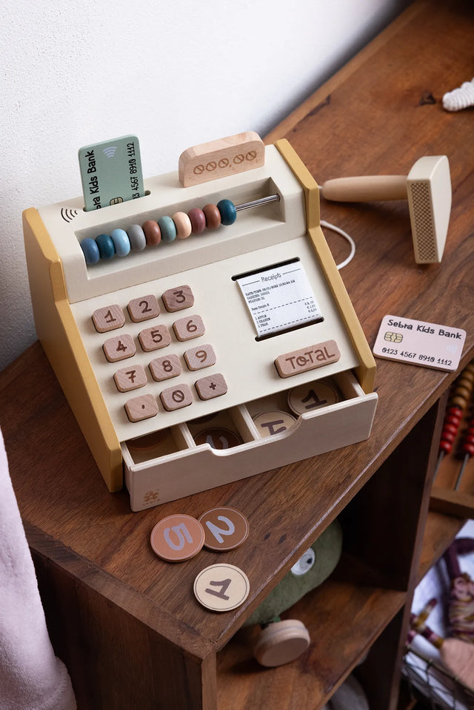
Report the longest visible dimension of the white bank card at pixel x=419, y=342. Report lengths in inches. 2.7 inches
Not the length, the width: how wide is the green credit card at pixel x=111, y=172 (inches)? 2.0 inches
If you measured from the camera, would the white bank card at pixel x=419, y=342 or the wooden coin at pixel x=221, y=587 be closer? the wooden coin
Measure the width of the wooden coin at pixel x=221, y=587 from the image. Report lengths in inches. 1.5 inches
